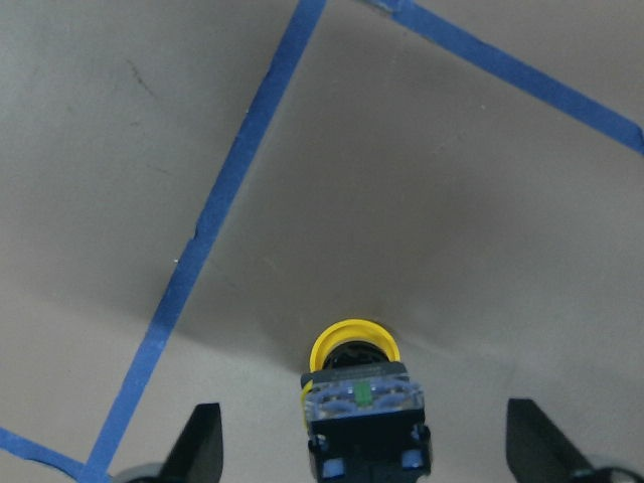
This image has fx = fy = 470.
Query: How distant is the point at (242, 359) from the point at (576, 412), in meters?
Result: About 0.153 m.
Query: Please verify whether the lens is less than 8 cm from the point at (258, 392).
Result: No
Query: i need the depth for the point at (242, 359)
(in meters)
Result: It's about 0.205 m away.
